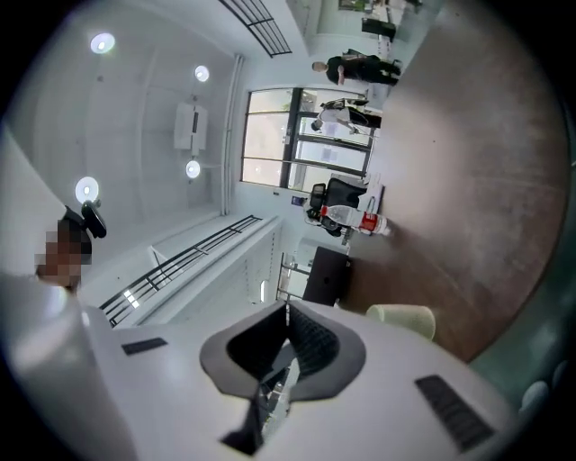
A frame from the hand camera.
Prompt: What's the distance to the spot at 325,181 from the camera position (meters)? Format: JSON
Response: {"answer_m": 3.93}

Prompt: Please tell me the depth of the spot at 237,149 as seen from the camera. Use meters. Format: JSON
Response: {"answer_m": 4.16}

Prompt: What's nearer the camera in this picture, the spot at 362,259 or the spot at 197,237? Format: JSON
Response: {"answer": "spot at 362,259"}

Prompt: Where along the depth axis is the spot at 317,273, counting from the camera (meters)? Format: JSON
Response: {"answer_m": 0.62}

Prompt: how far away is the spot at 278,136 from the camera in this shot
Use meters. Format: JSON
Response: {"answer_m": 3.80}

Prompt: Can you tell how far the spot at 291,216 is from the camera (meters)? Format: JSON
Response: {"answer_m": 4.40}

